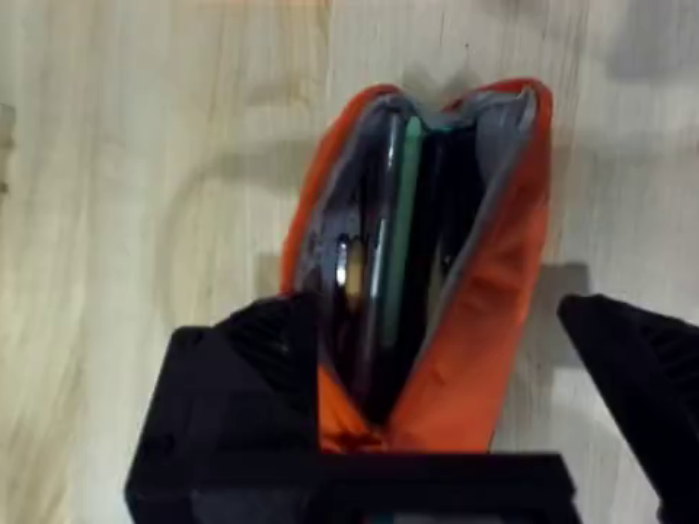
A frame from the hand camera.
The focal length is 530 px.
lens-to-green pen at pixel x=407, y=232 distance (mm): 255
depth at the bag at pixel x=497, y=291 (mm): 230
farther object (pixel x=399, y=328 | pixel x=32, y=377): pixel x=32, y=377
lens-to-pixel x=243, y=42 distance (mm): 299
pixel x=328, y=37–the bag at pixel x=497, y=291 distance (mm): 170
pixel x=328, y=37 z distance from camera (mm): 296
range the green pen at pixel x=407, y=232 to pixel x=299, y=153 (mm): 87
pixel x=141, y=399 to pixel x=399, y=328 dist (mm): 171
